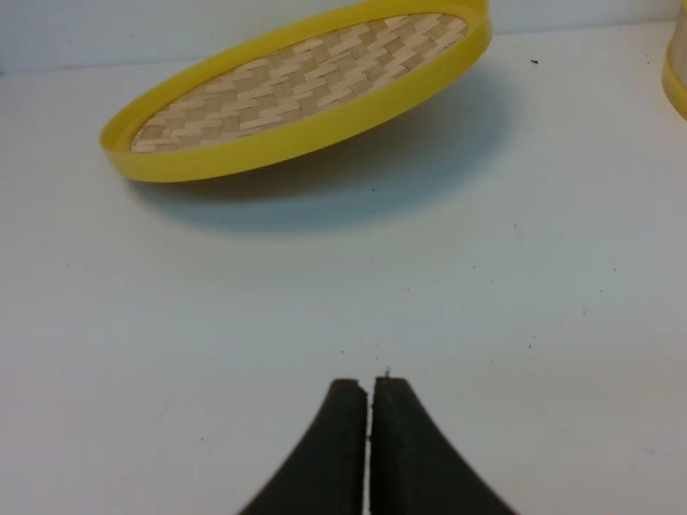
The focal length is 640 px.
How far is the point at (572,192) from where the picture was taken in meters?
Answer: 0.378 m
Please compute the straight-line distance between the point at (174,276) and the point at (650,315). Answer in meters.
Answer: 0.241 m
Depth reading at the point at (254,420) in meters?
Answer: 0.276 m
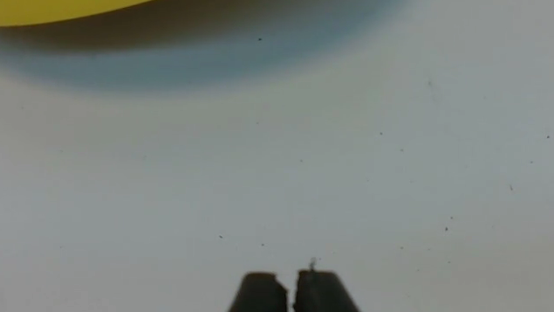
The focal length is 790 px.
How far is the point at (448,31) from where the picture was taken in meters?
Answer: 0.392 m
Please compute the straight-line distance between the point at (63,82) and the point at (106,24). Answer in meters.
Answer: 0.049 m
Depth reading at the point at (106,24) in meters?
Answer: 0.410 m
